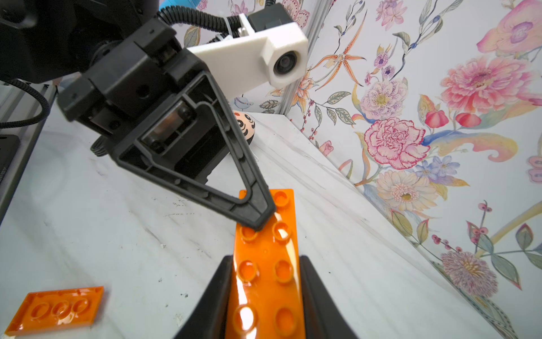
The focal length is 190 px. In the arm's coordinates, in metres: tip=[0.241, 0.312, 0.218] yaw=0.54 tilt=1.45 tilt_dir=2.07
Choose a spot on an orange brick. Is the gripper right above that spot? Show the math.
Orange brick: pixel (266, 299)
Where the gripper would land: (265, 270)
Error right in the picture ≈ -0.004 m
Error up in the picture ≈ -0.016 m
Picture right, in the arm's axes = (cos(yaw), sin(yaw)) = (cos(0.54), sin(0.54)) = (0.858, 0.514)
Picture up, in the arm's axes = (-sin(yaw), cos(yaw)) = (-0.514, 0.858)
Move = error right × picture right + error up × picture up = -0.004 × (0.858, 0.514) + (-0.016) × (-0.514, 0.858) = (0.005, -0.016) m
Target = tip + move = (0.241, 0.312) + (0.005, -0.016) = (0.246, 0.296) m
Length of the move = √(0.005² + (-0.016)²) = 0.017 m
Lined up (within 0.02 m)? 0.017 < 0.02, so yes
